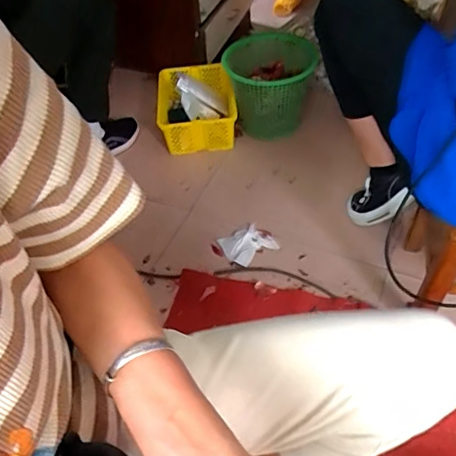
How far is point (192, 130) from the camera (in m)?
1.312
